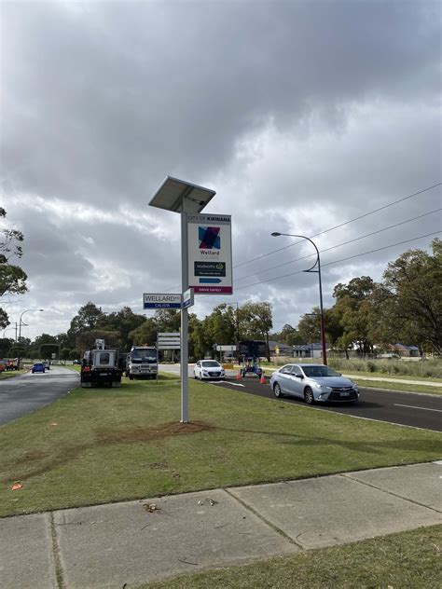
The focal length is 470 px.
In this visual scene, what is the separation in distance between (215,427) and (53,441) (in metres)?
3.17

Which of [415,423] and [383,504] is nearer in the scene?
[383,504]

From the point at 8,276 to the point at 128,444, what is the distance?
3334 cm

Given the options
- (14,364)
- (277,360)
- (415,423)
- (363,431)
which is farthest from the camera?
(14,364)

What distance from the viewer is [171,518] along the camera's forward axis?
453 centimetres

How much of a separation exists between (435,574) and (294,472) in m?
2.80

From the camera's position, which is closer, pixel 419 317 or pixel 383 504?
pixel 383 504

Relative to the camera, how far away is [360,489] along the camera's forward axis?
5371 mm

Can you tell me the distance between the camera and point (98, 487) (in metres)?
5.47

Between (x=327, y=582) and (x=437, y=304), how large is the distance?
48.2 metres

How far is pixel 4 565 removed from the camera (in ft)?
11.9

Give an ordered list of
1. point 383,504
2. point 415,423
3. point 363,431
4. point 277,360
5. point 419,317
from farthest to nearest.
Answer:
point 277,360, point 419,317, point 415,423, point 363,431, point 383,504

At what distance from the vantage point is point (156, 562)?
3617mm

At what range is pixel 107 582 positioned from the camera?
333cm

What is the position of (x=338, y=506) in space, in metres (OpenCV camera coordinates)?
(1.20, 2.16, 4.82)

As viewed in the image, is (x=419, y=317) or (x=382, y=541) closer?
(x=382, y=541)

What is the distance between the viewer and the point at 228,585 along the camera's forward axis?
3.19 meters

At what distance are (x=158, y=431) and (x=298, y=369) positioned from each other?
8530 millimetres

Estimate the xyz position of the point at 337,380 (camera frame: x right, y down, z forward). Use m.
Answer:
(3.84, 2.85, 15.65)

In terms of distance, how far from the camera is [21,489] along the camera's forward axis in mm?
5520

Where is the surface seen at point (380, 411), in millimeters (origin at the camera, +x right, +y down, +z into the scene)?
(4692, 3433, 13883)

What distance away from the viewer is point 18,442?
874 centimetres

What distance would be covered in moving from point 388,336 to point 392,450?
45.9 metres
